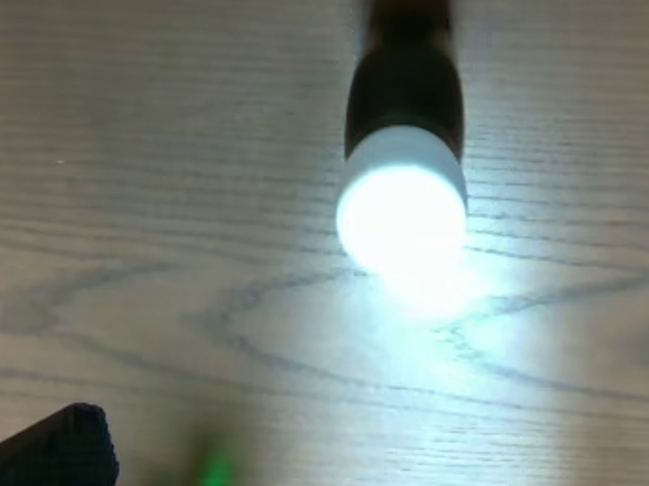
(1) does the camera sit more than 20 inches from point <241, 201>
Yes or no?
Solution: no
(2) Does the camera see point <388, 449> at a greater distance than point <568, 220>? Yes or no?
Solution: yes
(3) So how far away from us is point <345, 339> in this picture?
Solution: about 11.6 inches
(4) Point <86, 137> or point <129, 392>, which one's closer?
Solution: point <86, 137>
